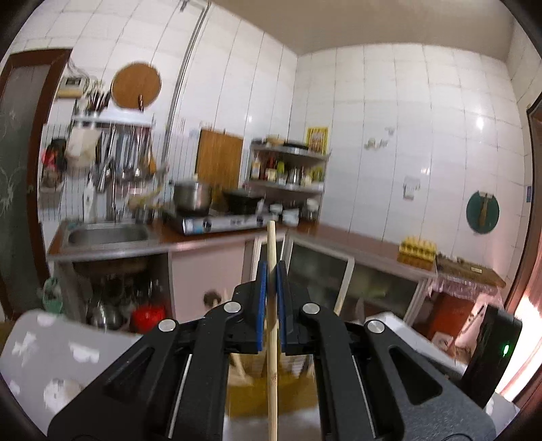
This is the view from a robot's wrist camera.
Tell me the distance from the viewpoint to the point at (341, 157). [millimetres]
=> Around 1835 millimetres.
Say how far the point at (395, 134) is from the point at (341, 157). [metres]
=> roughly 0.566 metres
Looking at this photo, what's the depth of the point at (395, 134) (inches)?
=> Around 58.1 inches.
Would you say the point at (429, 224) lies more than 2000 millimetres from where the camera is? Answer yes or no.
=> no
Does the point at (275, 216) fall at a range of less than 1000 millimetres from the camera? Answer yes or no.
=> no
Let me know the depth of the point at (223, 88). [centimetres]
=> Depth: 150.5 centimetres.
